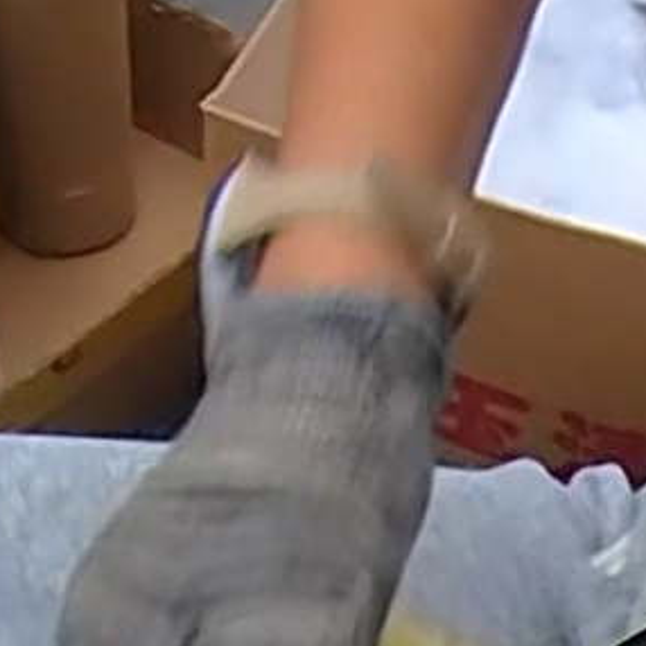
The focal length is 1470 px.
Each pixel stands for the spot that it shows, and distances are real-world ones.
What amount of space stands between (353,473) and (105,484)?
19.9 cm

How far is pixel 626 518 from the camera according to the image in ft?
1.667

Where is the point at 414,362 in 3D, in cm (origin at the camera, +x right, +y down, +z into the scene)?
(1.7, 0.7, 28.8)

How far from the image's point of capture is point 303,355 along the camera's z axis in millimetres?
283

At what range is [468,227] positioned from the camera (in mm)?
308

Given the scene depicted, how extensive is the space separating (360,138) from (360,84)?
0.015 meters

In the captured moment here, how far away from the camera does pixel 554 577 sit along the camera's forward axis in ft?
1.565

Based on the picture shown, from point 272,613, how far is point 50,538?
0.195 meters

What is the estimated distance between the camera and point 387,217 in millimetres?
296

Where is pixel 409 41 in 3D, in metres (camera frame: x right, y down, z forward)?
(0.019, -0.061, 0.317)

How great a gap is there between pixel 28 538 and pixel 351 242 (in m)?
0.182

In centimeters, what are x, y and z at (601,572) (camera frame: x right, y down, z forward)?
(8.5, 7.6, 47.5)

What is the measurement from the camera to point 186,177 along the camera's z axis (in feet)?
3.284

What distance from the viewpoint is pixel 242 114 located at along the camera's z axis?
0.670 metres

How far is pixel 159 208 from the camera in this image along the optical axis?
993 millimetres

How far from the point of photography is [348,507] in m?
0.264

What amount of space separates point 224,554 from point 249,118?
43.3cm
